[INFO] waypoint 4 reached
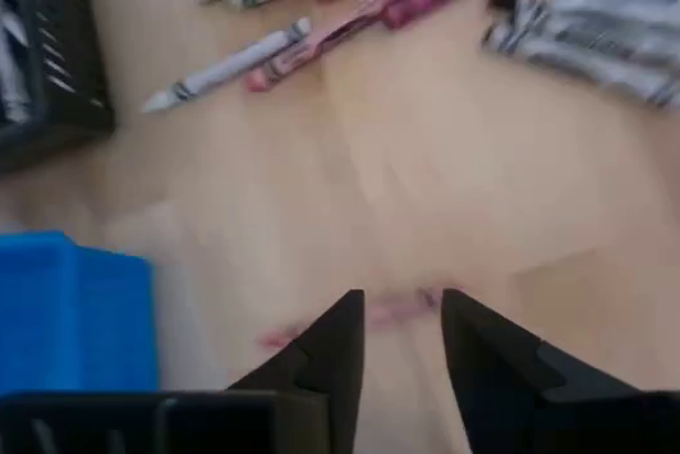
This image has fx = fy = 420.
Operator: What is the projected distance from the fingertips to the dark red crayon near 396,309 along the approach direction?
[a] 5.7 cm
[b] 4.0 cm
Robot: a
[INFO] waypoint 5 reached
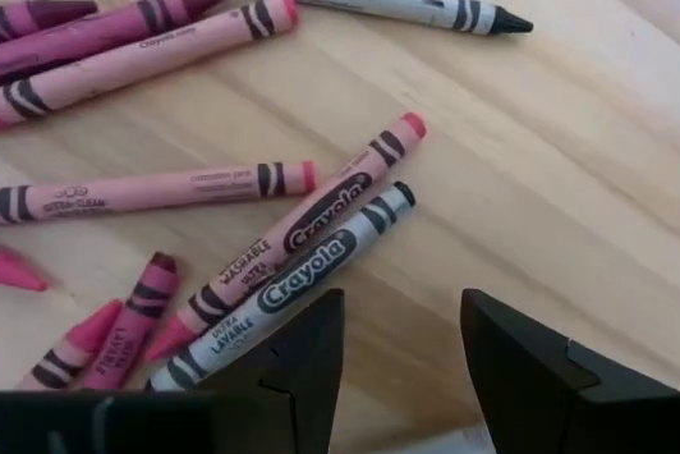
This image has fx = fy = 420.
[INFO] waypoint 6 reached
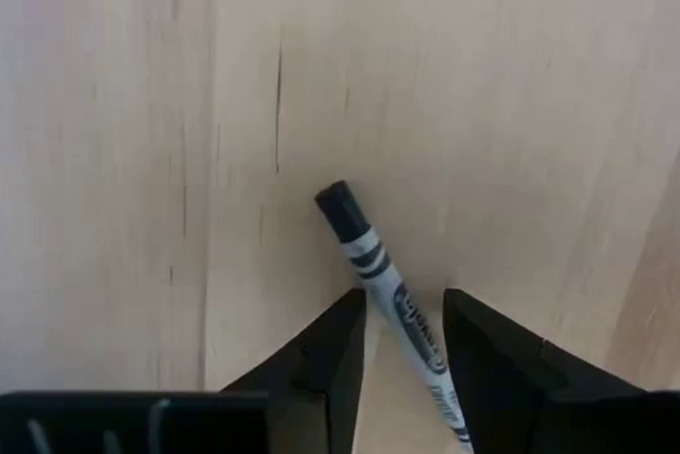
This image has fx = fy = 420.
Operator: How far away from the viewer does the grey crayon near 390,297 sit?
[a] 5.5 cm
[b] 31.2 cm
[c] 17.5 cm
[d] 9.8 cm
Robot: d
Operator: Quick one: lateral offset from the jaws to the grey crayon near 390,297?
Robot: Left: 0.6 cm.
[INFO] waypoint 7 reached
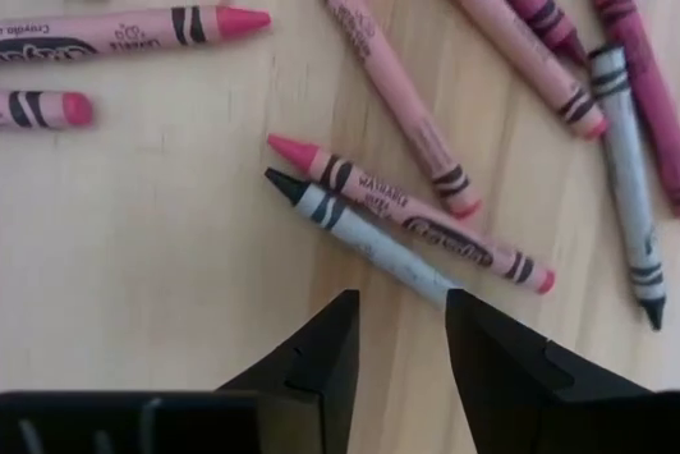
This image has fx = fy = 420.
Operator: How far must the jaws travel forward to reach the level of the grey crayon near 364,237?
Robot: 1.2 cm.
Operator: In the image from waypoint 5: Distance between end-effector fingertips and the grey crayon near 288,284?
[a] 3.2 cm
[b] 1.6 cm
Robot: a
